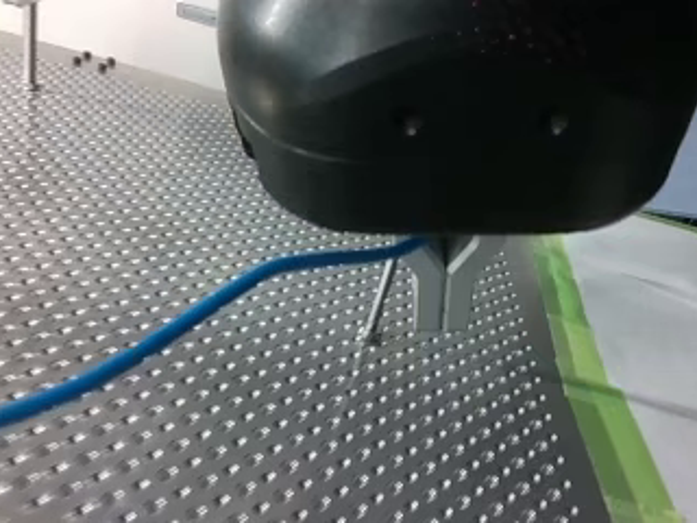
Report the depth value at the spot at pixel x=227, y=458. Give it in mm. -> The depth is 358 mm.
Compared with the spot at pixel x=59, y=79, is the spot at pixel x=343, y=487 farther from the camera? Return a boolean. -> False
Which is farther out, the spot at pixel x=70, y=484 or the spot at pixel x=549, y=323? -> The spot at pixel x=549, y=323 is further away.
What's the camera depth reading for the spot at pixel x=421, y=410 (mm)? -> 426 mm.
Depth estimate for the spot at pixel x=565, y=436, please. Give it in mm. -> I'd estimate 438 mm.
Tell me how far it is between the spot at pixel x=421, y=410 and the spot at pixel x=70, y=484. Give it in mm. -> My estimate is 207 mm.
